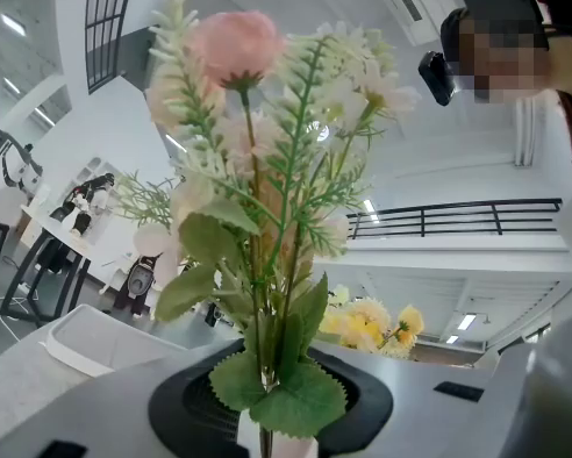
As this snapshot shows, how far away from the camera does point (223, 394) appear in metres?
0.054

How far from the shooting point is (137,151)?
2.308 meters

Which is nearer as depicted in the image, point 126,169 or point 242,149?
point 242,149

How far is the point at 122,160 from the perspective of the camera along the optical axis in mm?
2101

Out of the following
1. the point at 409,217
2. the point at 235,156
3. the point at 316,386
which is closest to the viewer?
the point at 316,386

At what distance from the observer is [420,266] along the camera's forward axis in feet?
7.133

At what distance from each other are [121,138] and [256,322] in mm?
3660

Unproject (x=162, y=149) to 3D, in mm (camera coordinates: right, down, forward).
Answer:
(-2232, -1568, 2714)

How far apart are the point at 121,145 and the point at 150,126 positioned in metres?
0.692

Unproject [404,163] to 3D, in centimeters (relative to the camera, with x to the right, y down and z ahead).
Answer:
(269.2, -154.6, 365.9)

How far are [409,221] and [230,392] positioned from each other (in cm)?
360.8

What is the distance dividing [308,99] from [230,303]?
11.7cm

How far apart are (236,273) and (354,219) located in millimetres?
3893

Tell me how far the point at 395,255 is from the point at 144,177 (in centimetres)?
425.6

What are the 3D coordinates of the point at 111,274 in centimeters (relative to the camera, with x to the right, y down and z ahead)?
(-271.9, 63.3, 189.7)

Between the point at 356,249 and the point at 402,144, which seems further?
the point at 402,144

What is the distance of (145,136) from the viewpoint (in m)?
2.419

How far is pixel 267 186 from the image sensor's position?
89 mm

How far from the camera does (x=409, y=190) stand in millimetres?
3522

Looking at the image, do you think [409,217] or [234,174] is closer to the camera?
[234,174]

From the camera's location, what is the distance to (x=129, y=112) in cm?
212.9

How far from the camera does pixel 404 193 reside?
3.564 metres

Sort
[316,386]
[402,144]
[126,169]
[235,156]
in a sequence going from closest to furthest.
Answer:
1. [316,386]
2. [235,156]
3. [126,169]
4. [402,144]
